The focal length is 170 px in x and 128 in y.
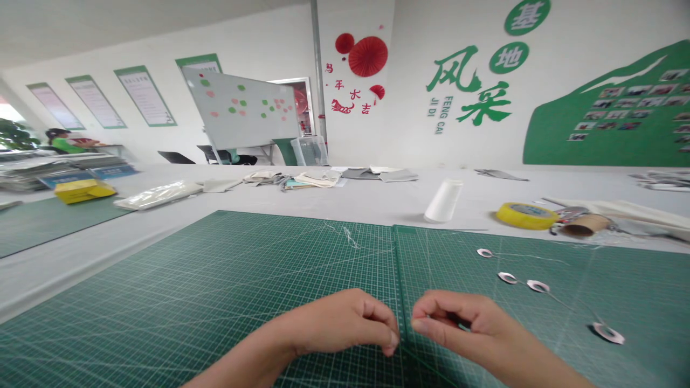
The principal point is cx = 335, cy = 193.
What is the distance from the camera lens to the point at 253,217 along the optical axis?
1.851ft

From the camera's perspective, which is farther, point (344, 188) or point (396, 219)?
point (344, 188)

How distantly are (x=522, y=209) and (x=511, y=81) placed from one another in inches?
116.06

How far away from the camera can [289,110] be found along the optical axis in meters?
2.591

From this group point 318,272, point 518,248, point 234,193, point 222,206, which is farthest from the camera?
point 234,193

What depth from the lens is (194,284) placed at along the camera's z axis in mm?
328

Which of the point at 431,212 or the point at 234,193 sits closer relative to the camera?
the point at 431,212

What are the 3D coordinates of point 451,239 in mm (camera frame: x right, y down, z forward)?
(292, 155, 421)

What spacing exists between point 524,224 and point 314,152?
2.648 metres

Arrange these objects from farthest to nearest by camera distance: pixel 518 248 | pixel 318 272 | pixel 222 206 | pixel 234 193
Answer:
1. pixel 234 193
2. pixel 222 206
3. pixel 518 248
4. pixel 318 272

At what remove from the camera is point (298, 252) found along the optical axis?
393 millimetres

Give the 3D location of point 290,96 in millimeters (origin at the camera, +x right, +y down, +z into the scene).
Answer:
(-681, -1909, 2492)

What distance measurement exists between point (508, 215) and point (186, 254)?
0.898 m

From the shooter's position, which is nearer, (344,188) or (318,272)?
(318,272)

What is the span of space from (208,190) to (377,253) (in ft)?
3.035

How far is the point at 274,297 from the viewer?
29.0 cm

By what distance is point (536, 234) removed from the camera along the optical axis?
0.444 meters

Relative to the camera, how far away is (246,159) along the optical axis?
4.102 metres

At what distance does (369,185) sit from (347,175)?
19.3cm

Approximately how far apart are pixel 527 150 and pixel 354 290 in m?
3.974

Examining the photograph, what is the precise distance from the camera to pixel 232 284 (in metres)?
0.319

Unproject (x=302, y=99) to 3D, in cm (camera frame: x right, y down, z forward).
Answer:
(-58.8, -214.1, 288.8)

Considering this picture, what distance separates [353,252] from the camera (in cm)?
38.5
